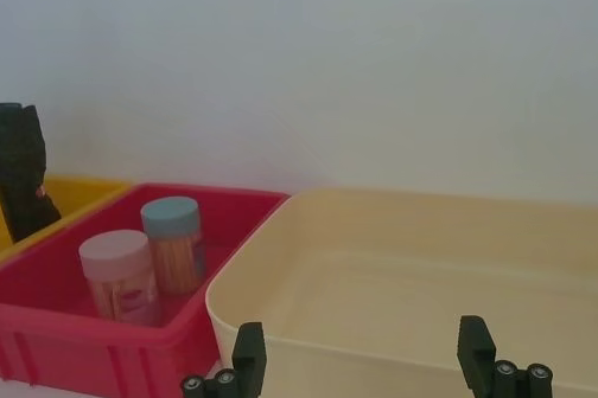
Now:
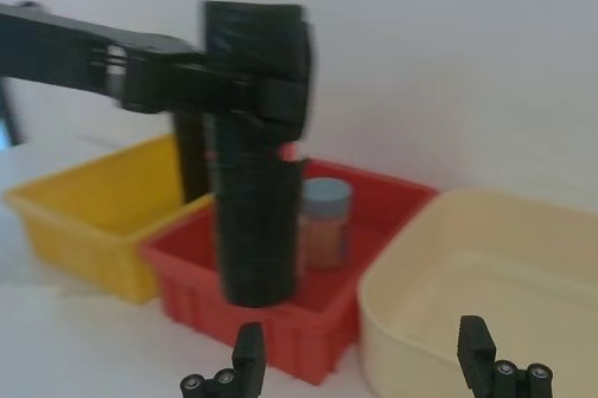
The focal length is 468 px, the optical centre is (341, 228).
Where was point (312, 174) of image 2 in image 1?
[156, 196]
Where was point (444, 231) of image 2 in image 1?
[301, 233]
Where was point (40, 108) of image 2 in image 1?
out of view
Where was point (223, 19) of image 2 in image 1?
moved
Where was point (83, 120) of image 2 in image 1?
out of view
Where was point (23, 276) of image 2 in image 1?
out of view
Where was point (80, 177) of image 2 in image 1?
out of view
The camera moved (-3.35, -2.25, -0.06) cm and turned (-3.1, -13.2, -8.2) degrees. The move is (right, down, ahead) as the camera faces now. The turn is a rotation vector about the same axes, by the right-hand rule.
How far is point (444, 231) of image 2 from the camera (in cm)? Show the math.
Match in image 1: (301, 233)
Lens distortion: small
Corrected for the turn = (301, 233) rotated by (3.1, 13.2, 8.2) degrees = (411, 210)
Parallax in x = 411 - 444 = -33 px
Pixels from centre = 411 - 341 = 70 px
Depth = (focal length * move right - pixels from centre * move ahead) / parallax = (468 * (-3.35) - 70 * (-0.06)) / (-33) = (-1567.8 - (-4.2)) / (-33) = -1563.6 / (-33) = 47.4 cm
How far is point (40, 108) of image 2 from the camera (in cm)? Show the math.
Match in image 1: out of view, so can't triangulate
Depth by eye ≈ 73.6 cm
